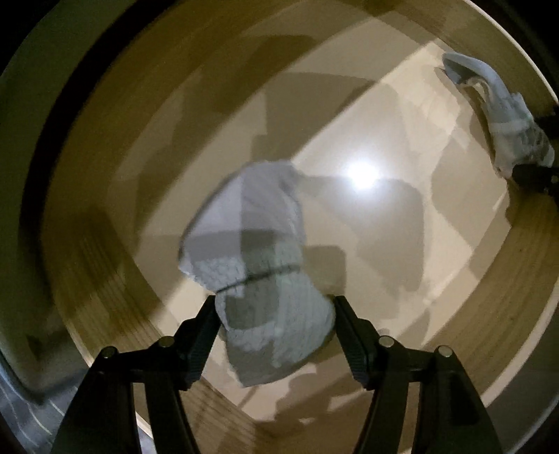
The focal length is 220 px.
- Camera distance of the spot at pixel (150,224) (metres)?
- roughly 0.135 m
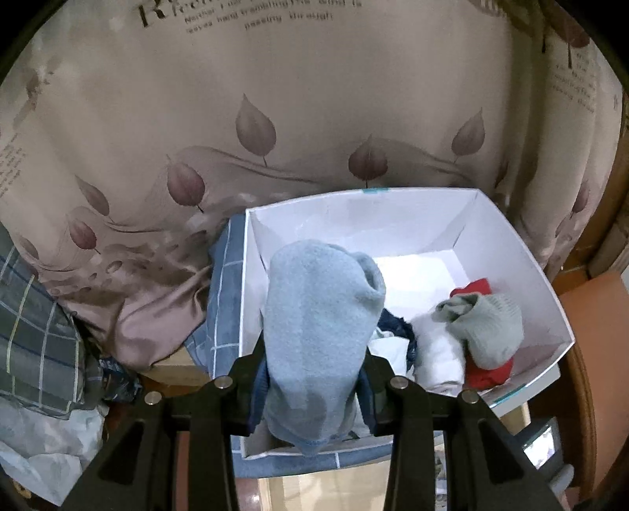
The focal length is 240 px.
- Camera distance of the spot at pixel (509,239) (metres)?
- roughly 0.213 m
